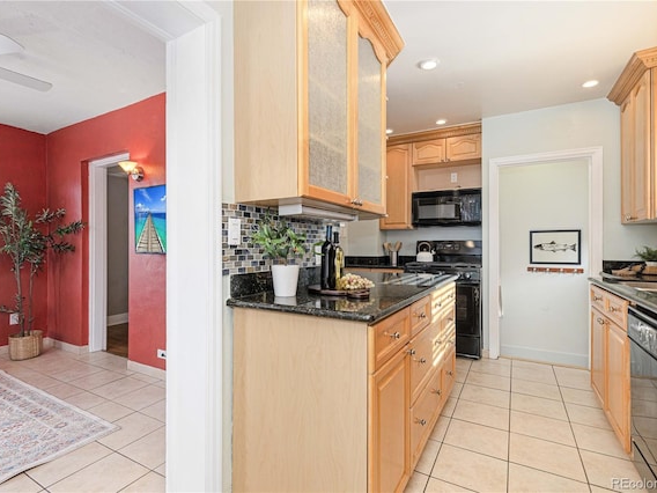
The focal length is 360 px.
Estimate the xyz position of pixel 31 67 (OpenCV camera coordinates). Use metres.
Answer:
(-2.20, -1.32, 2.58)

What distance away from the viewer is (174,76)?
5.04 ft

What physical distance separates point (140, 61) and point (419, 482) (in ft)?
10.3

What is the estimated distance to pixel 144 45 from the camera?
2.30 meters

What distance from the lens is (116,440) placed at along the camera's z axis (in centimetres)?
211

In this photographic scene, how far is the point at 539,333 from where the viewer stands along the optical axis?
3.89 meters

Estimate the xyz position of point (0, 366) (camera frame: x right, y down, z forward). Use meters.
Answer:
(-3.18, 1.16, 3.37)

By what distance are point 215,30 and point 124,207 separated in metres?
4.88

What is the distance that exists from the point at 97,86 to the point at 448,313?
327 centimetres

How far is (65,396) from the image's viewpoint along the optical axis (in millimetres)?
2686

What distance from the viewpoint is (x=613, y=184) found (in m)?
3.28

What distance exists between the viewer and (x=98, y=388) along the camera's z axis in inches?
113

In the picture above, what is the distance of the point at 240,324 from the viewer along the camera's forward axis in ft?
5.08

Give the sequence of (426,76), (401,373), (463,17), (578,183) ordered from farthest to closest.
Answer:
1. (578,183)
2. (426,76)
3. (463,17)
4. (401,373)

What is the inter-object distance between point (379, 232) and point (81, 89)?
11.1 ft

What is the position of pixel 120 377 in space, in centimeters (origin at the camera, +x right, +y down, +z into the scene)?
(-183, 115, 309)

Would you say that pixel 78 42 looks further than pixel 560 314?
No

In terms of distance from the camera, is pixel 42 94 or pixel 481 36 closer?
pixel 481 36

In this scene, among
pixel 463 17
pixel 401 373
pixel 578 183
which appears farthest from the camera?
pixel 578 183

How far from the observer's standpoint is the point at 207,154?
1460 millimetres

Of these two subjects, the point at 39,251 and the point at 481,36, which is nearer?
the point at 481,36

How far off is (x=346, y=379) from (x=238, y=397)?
1.82 feet

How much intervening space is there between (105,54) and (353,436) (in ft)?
9.17
